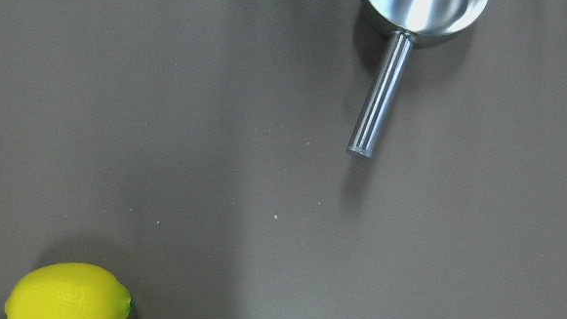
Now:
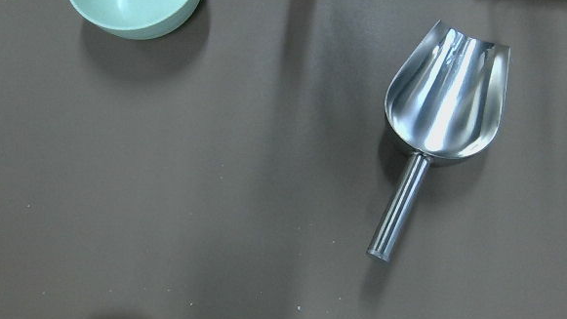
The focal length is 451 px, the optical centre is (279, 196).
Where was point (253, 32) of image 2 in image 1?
out of view
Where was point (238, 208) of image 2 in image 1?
[199, 112]
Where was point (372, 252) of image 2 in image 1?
[353, 148]
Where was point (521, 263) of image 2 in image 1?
[509, 151]
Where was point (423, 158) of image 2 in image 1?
[405, 38]
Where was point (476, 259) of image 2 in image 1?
[462, 150]
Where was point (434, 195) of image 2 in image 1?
[417, 83]
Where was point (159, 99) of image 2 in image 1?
out of view
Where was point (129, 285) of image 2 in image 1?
[85, 207]
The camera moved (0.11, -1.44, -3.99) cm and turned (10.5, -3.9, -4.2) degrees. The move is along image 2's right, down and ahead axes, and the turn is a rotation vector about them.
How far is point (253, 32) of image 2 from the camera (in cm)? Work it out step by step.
Same point in image 1: out of view, so can't triangulate
Depth by eye: about 45.6 cm
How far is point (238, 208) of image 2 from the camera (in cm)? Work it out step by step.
Same point in image 1: (199, 112)
Lens distortion: small
Without the rotation = (199, 112) rotated by (-10.5, 3.9, 4.2) degrees = (235, 192)
Disparity in y = 192 - 208 = -16 px
Pixels from centre = 192 - 196 = -4 px
Depth = (focal length * move down - pixels from centre * move ahead) / disparity = (451 * (-1.44) - (-4) * (-3.99)) / (-16) = (-649.44 - 15.96) / (-16) = -665.4 / (-16) = 41.6 cm
